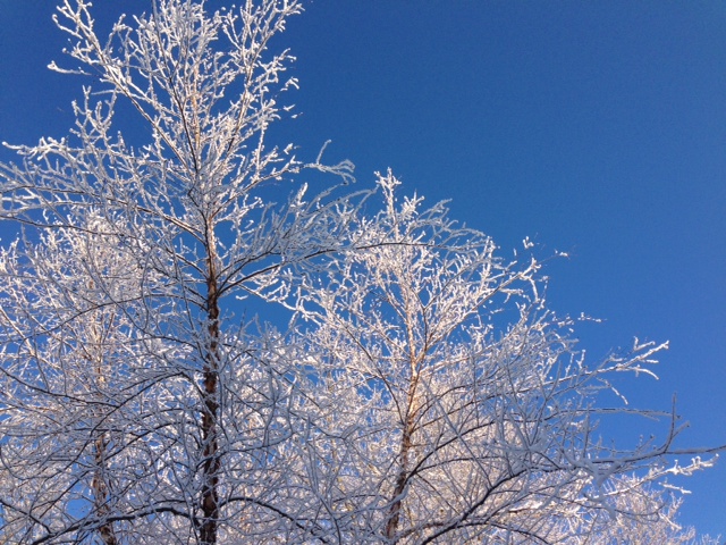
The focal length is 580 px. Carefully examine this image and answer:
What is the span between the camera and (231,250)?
4.32m

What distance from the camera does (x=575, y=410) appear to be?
2.91m

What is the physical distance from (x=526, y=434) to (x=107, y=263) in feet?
18.9

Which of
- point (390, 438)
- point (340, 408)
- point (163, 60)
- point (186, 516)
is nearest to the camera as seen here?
point (186, 516)

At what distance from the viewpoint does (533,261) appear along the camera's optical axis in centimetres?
621

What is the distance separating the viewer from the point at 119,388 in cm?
395

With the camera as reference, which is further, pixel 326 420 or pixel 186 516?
pixel 326 420

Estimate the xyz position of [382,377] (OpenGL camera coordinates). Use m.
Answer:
(0.20, -1.08, -6.00)

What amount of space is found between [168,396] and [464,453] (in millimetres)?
2797

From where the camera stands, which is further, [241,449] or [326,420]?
[326,420]

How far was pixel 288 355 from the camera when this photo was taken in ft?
13.5

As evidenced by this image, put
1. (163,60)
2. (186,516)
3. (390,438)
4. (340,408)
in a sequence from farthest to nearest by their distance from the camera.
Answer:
1. (390,438)
2. (340,408)
3. (163,60)
4. (186,516)

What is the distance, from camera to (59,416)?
4.12 metres

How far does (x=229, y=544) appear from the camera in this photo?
12.1 feet

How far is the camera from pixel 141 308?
12.1 feet

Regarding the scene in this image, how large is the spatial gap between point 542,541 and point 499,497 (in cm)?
168

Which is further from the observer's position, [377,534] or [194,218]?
[194,218]

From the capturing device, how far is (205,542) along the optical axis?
3590mm

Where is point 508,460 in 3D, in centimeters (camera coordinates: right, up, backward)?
(69, -89, -278)

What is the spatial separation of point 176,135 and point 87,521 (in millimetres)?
2715

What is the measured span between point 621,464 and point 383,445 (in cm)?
407

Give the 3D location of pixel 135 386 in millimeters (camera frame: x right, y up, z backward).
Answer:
(-1596, -800, -4086)

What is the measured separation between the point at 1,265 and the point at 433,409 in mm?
5040
